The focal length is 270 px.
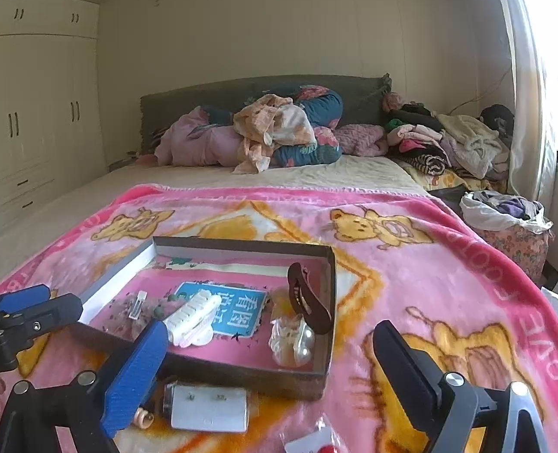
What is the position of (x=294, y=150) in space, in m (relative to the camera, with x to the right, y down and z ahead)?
(0.074, -0.359, 1.216)

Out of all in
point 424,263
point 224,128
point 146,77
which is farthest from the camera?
point 146,77

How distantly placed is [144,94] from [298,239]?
2.62 metres

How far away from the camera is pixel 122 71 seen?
2130 millimetres

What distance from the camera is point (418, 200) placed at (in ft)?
2.06

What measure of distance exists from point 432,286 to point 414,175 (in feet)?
4.02

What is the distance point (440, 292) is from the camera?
1.024ft

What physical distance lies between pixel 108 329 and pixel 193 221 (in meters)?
0.37

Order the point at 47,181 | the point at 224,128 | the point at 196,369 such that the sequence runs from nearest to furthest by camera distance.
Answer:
the point at 196,369
the point at 224,128
the point at 47,181

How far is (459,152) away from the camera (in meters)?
1.30

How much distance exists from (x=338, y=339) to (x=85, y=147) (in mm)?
3063

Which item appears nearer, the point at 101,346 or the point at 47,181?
the point at 101,346

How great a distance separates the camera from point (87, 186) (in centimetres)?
126.5

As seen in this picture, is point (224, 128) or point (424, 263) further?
point (224, 128)

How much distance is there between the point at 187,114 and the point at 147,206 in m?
1.67

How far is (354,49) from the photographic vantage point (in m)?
1.84

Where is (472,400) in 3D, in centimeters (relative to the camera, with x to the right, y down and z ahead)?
(5.9, 5.0, 5.0)

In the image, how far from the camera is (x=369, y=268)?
37.9cm

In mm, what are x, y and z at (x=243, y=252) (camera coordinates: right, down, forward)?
(-54, 39, 403)

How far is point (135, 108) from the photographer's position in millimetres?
2284

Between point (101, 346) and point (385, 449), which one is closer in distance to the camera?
point (385, 449)

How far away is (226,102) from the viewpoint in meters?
1.98

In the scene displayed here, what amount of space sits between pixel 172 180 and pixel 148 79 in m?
1.84
